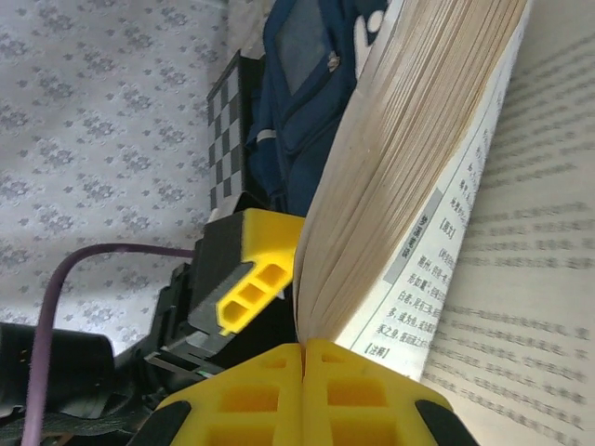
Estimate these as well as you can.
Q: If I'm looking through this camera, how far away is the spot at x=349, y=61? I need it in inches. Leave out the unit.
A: 11.2
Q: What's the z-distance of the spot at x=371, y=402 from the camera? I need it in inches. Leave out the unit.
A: 2.8
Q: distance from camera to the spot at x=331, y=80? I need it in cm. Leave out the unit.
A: 30.7
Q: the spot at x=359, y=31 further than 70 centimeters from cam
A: No.
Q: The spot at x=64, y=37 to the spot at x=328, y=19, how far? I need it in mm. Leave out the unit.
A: 553
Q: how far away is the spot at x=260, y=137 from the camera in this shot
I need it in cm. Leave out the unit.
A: 43.6
